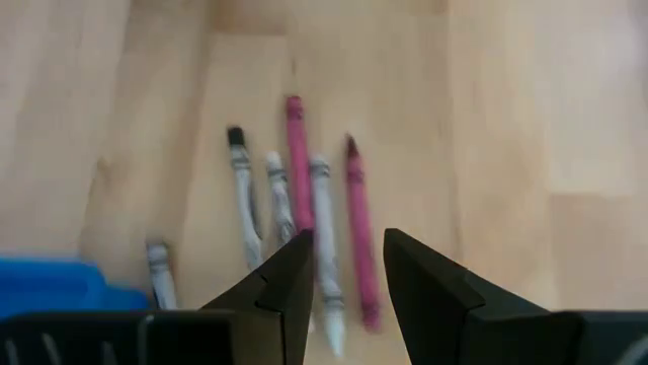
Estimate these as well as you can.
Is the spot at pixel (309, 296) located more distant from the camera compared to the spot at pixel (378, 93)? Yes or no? No.
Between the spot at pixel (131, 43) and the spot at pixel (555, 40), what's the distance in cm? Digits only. 23.8
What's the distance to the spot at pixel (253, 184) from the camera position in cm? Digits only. 16.2
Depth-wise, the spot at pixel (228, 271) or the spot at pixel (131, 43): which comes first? spot at pixel (228, 271)
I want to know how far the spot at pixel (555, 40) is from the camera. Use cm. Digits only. 18.4
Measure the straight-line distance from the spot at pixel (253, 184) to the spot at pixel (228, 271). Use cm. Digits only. 4.3
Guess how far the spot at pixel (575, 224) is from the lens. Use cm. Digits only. 15.9
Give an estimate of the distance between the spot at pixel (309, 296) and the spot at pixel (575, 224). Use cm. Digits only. 14.5
